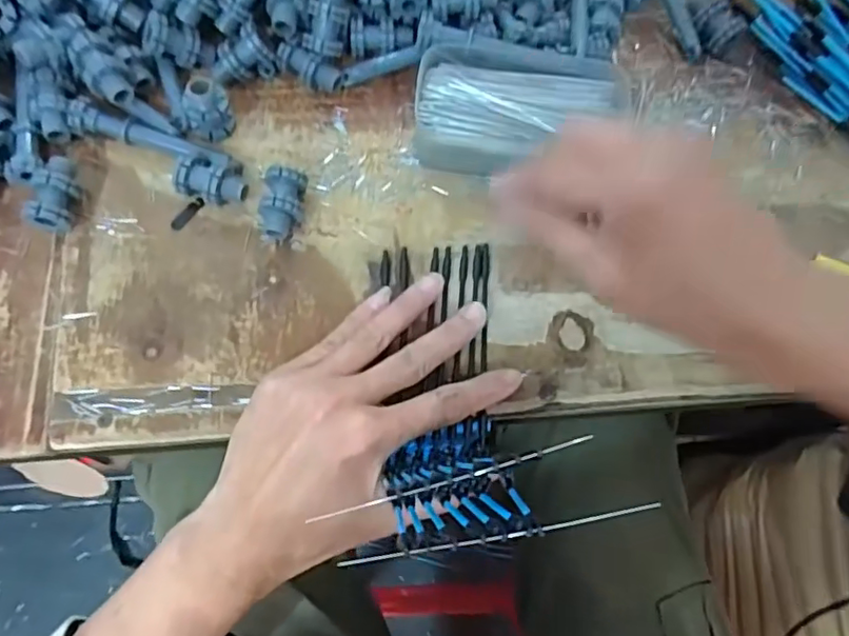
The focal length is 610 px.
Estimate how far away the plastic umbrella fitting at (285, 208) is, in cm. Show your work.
Opposite edges: (290, 168), (276, 240)
Physical span ≈ 4.1 cm
Span in pixels = √((290 − 276)² + (240 − 168)²) = 73 px
Distance from the camera = focal length × physical span ÷ span in pixels = 610 × 4.1 ÷ 73 = 34.3 cm
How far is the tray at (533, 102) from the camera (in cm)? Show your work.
Opposite edges: (415, 92), (628, 112)
Physical span ≈ 12.5 cm
Span in pixels = √((628 − 415)² + (112 − 92)²) = 214 px
Distance from the camera = focal length × physical span ÷ span in pixels = 610 × 12.5 ÷ 214 = 35.6 cm
